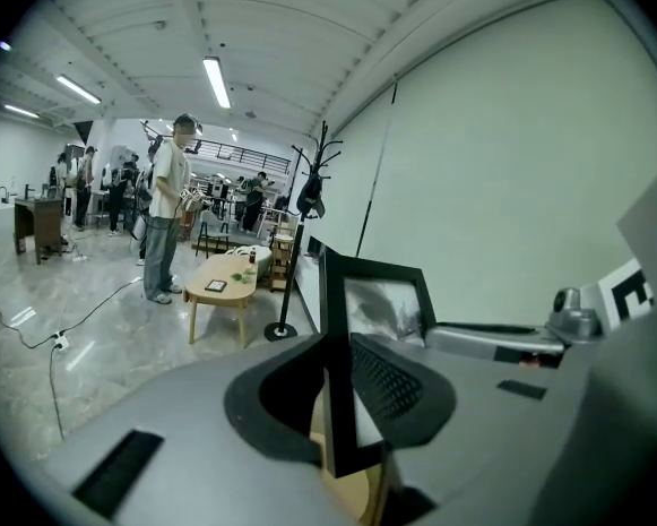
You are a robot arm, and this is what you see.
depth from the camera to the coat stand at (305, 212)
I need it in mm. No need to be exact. 1201
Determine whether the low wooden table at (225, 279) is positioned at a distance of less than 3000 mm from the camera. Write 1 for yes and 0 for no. 1
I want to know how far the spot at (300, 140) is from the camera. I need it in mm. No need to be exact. 3332
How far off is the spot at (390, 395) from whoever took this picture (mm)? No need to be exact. 71
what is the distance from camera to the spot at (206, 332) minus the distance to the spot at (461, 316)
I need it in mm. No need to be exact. 615
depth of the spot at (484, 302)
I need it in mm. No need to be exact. 503
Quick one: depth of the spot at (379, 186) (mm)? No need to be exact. 1221
